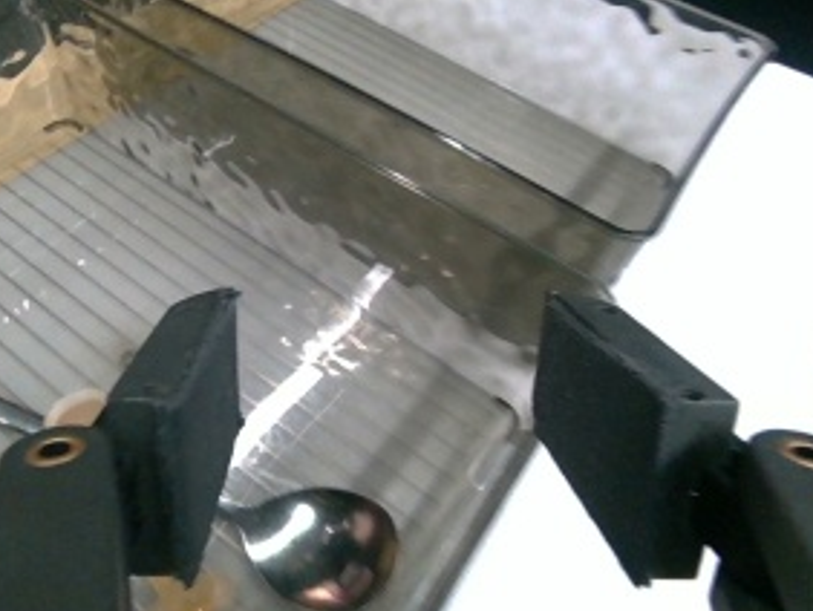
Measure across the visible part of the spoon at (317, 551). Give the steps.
Real size: about 4.6 cm
Edge pixels: (253, 564), (397, 536)
Apparent size = sqrt((397 - 253)^2 + (564 - 536)^2) = 147 px
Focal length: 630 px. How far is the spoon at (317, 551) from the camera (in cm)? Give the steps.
Depth = focal length * real size / apparent size = 630 * 4.6 / 147 = 19.7 cm
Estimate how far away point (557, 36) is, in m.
0.312
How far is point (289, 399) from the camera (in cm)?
22.8
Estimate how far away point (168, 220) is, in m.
0.272
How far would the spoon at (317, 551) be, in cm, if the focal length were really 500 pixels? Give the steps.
Depth = focal length * real size / apparent size = 500 * 4.6 / 147 = 15.6 cm
